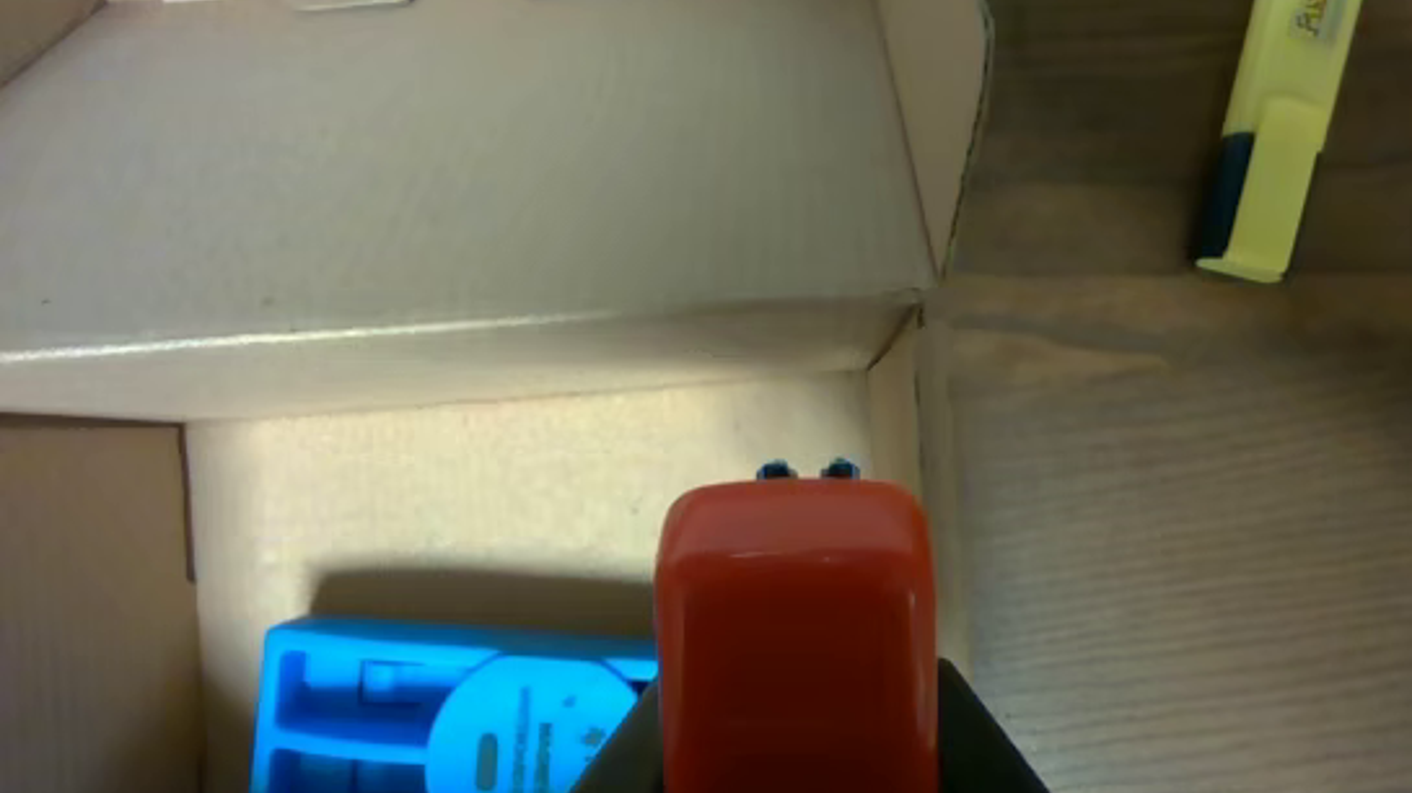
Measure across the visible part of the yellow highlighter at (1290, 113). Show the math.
Actual size ~ 2.4 cm
Edges: (1230, 98), (1328, 123)
Apparent size = sqrt((1328 - 1230)**2 + (123 - 98)**2) = 101 px
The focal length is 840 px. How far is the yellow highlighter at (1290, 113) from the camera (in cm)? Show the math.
Depth = focal length * actual size / apparent size = 840 * 2.4 / 101 = 20.0 cm
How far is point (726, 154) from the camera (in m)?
0.15
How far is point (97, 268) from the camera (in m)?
0.14
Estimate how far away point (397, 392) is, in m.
0.19
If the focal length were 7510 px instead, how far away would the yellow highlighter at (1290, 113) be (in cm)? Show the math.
Depth = focal length * actual size / apparent size = 7510 * 2.4 / 101 = 178.5 cm
